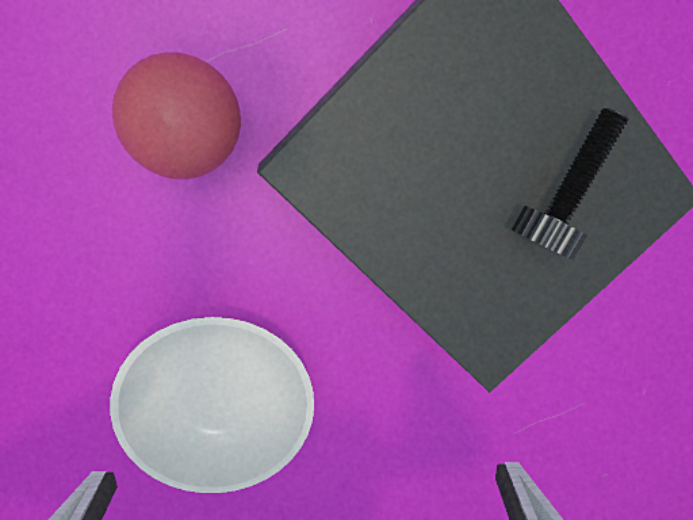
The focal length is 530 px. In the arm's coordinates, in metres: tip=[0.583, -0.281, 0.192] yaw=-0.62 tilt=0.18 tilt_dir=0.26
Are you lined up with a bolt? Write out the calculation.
Bolt: pixel (573, 190)
Spot straight below the gripper: (293, 322)
Offset right in the image ≈ 0.099 m
Offset up in the image ≈ 0.063 m
Image right, in the arm's axes = (cos(yaw), sin(yaw)) = (cos(-0.62), sin(-0.62)) = (0.814, -0.581)
Image up, in the arm's axes = (-sin(yaw), cos(yaw)) = (0.581, 0.814)
Move = offset right × image right + offset up × image up = 0.099 × (0.814, -0.581) + 0.063 × (0.581, 0.814) = (0.117, -0.006) m
Target = tip + move = (0.583, -0.281) + (0.117, -0.006) = (0.700, -0.287) m
Length of the move = √(0.117² + (-0.006)²) = 0.117 m
Lined up (within 0.02 m)? 0.117 ≥ 0.02, so no
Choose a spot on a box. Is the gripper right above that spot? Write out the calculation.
Box: pixel (468, 168)
Spot straight below the gripper: (293, 322)
Offset right in the image ≈ 0.065 m
Offset up in the image ≈ 0.070 m
Image right, in the arm's axes = (cos(yaw), sin(yaw)) = (cos(-0.62), sin(-0.62)) = (0.814, -0.581)
Image up, in the arm's axes = (-sin(yaw), cos(yaw)) = (0.581, 0.814)
Move = offset right × image right + offset up × image up = 0.065 × (0.814, -0.581) + 0.070 × (0.581, 0.814) = (0.094, 0.019) m
Target = tip + move = (0.583, -0.281) + (0.094, 0.019) = (0.677, -0.262) m
Length of the move = √(0.094² + 0.019²) = 0.096 m
Lined up (within 0.02 m)? 0.096 ≥ 0.02, so no
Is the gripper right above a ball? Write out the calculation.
Ball: pixel (176, 115)
Spot straight below the gripper: (293, 322)
Offset right in the image ≈ -0.035 m
Offset up in the image ≈ 0.090 m
Image right, in the arm's axes = (cos(yaw), sin(yaw)) = (cos(-0.62), sin(-0.62)) = (0.814, -0.581)
Image up, in the arm's axes = (-sin(yaw), cos(yaw)) = (0.581, 0.814)
Move = offset right × image right + offset up × image up = -0.035 × (0.814, -0.581) + 0.090 × (0.581, 0.814) = (0.024, 0.094) m
Target = tip + move = (0.583, -0.281) + (0.024, 0.094) = (0.607, -0.187) m
Length of the move = √(0.024² + 0.094²) = 0.097 m
Lined up (within 0.02 m)? 0.097 ≥ 0.02, so no
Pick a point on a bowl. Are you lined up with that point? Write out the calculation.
Bowl: pixel (211, 405)
Spot straight below the gripper: (293, 322)
Offset right in the image ≈ -0.038 m
Offset up in the image ≈ -0.036 m
Image right, in the arm's axes = (cos(yaw), sin(yaw)) = (cos(-0.62), sin(-0.62)) = (0.814, -0.581)
Image up, in the arm's axes = (-sin(yaw), cos(yaw)) = (0.581, 0.814)
Move = offset right × image right + offset up × image up = -0.038 × (0.814, -0.581) + (-0.036) × (0.581, 0.814) = (-0.052, -0.007) m
Target = tip + move = (0.583, -0.281) + (-0.052, -0.007) = (0.531, -0.288) m
Length of the move = √((-0.052)² + (-0.007)²) = 0.052 m
Lined up (within 0.02 m)? 0.052 ≥ 0.02, so no
